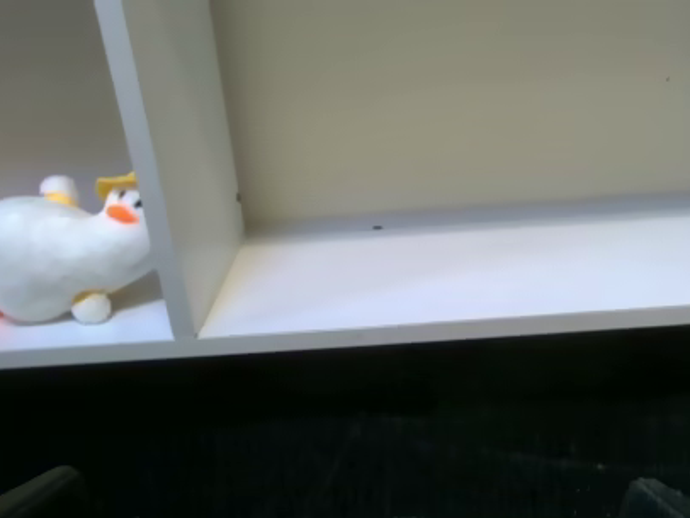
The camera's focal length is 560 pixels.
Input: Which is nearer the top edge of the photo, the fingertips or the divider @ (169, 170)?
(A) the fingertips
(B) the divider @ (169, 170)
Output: B
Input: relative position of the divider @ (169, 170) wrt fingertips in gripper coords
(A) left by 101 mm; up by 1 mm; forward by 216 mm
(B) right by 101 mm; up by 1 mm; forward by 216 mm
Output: A
